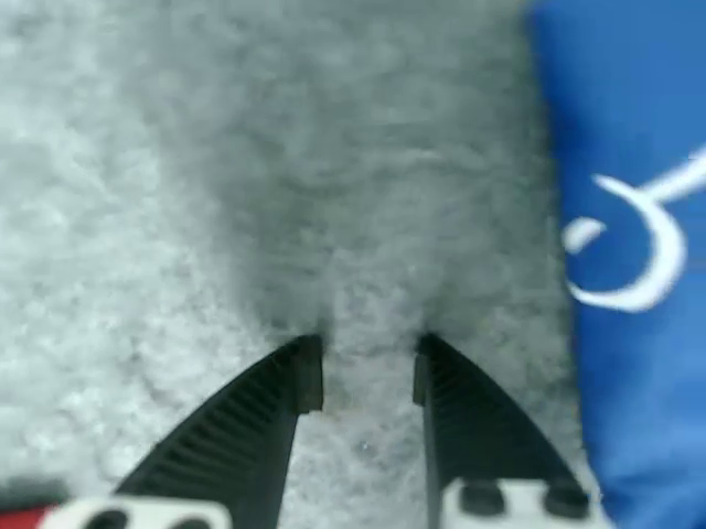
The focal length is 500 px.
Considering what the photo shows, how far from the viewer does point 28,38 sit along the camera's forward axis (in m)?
0.10

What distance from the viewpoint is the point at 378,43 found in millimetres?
98

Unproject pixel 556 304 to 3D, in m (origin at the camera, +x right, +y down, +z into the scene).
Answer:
(0.055, 0.011, 0.129)

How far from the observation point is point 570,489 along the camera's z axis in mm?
76

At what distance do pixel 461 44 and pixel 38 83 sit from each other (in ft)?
0.28

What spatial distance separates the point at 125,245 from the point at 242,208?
0.03m

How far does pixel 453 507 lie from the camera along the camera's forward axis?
7.2 cm

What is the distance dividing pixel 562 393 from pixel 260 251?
0.311 feet

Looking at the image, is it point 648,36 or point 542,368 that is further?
point 542,368

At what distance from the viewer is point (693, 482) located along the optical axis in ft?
0.47

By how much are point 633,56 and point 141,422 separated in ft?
0.48

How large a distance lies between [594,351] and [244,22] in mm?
114

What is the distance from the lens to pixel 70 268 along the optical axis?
0.399ft

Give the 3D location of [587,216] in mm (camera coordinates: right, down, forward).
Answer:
(53, -10, 110)

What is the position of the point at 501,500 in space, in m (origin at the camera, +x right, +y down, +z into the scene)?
(0.023, 0.035, 0.074)

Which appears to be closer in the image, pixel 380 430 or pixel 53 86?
pixel 53 86

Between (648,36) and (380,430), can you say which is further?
(380,430)

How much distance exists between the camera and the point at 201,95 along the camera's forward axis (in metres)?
0.10

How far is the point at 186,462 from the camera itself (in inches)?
3.35

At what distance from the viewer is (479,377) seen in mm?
105

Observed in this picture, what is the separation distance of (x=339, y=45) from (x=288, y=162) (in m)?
0.03
